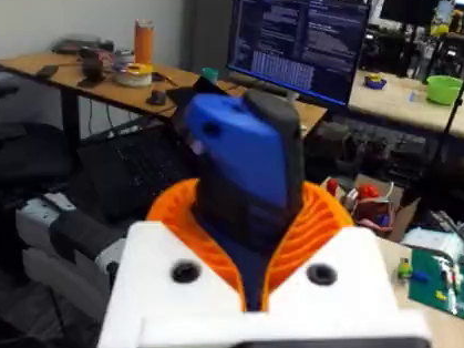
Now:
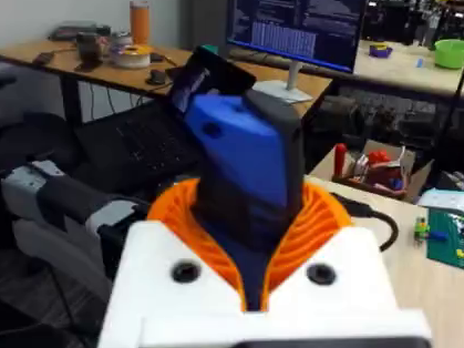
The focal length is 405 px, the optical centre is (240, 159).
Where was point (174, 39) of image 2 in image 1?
[175, 60]
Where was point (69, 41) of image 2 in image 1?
[72, 55]
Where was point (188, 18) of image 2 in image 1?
[190, 36]
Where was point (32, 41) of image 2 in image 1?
[36, 53]
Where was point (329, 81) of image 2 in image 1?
[324, 110]
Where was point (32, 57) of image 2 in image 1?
[36, 69]
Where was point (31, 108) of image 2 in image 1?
[30, 117]
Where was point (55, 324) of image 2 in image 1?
[42, 337]
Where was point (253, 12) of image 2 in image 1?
[254, 42]
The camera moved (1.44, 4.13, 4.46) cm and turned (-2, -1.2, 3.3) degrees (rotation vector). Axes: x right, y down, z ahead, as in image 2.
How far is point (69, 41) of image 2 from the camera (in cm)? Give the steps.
In image 1: (72, 55)
Lens distortion: small
Without the rotation = (72, 55) rotated by (2, 1.2, -3.3) degrees = (74, 50)
Disparity in y = 50 - 41 = 9 px, too small to triangulate
Depth by eye ≈ 232.8 cm
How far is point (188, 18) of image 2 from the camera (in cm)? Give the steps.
In image 1: (190, 36)
Lens distortion: small
Without the rotation = (190, 36) rotated by (2, 1.2, -3.3) degrees = (191, 24)
Disparity in y = 24 - 18 = 6 px, too small to triangulate
Depth by eye ≈ 355.0 cm
